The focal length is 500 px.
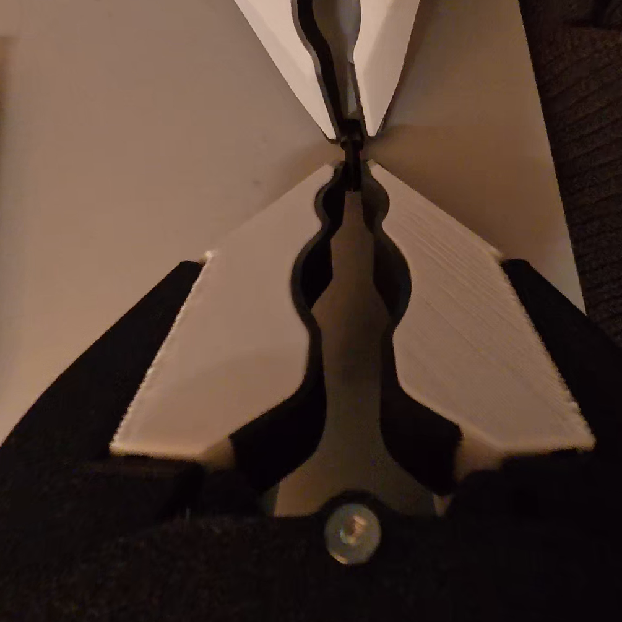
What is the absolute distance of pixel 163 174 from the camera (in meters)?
0.160

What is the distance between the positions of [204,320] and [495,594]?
2.17 inches

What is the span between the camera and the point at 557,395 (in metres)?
0.071

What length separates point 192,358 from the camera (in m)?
0.081

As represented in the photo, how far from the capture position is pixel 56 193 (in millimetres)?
162

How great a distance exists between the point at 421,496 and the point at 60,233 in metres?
0.132

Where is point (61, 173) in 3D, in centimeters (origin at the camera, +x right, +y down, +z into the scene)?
(-7.9, -4.6, 16.2)

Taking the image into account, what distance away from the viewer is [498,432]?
2.68 inches

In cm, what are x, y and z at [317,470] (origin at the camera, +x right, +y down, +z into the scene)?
(0.3, 4.2, 15.1)

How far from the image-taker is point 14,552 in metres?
0.063

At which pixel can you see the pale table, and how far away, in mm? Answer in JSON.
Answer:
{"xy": [117, 136], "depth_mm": 162}

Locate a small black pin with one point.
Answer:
[350,152]

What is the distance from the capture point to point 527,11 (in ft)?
0.545

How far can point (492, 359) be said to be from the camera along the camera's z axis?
76 mm
